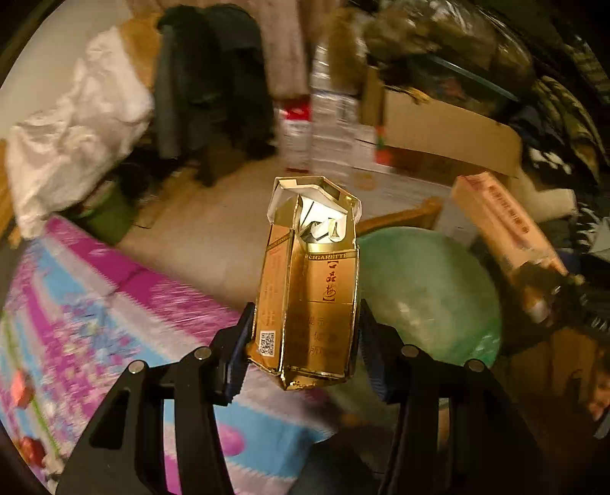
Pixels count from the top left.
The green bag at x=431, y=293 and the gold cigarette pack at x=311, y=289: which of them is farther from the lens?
I think the green bag.
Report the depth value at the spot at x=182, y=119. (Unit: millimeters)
It's roughly 777 millimeters from the lens.
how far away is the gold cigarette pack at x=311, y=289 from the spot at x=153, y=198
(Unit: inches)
Close to 57.5 inches.
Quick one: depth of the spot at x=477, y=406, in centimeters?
The depth is 4.1 centimeters.
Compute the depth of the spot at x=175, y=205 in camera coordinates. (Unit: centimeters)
Maybe 116.5 centimeters.
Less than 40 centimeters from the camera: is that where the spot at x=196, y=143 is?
no
